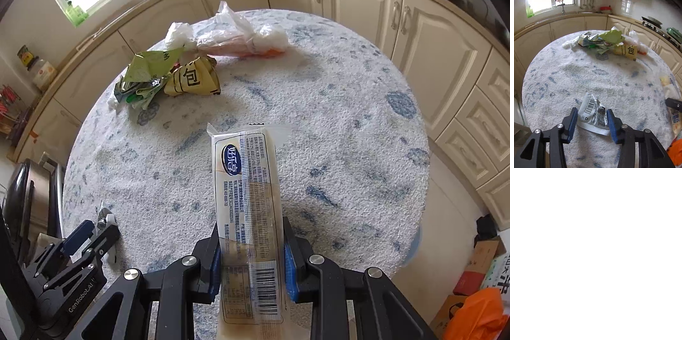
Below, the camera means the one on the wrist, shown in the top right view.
**Which one is more distant from the lens: the round table @ (578, 72) or point (616, 156)?**
The round table @ (578, 72)

**Tell me the distance from the camera to the crumpled silver wrapper @ (593, 114).**
11.7 centimeters

**Determine whether point (631, 120) or point (637, 90) is closer to the camera.**
Point (631, 120)

**Could you estimate how far point (600, 60) is from the camera?**
21.0 centimeters

**What distance separates point (631, 114) from the camera?**
12.9 centimeters

**Range to point (576, 99)?**
13.6 centimeters

